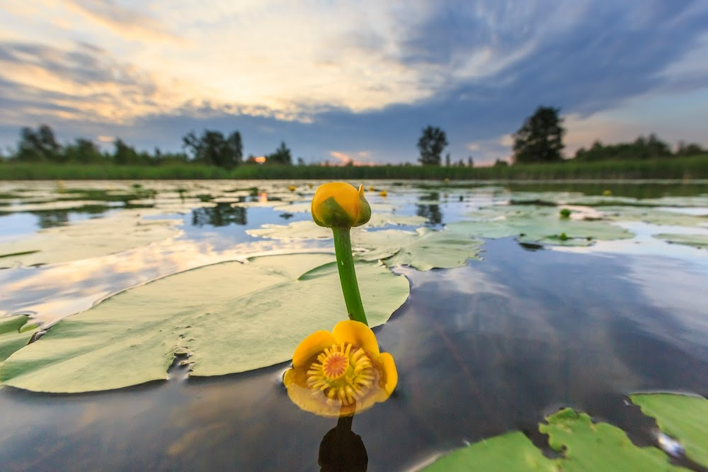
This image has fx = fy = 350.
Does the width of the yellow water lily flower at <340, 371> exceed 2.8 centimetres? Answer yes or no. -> Yes
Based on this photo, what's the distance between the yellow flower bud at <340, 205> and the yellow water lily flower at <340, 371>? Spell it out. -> Six centimetres
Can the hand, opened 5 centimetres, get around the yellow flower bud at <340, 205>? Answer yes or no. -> Yes
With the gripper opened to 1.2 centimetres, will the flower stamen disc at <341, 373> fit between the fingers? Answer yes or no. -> No
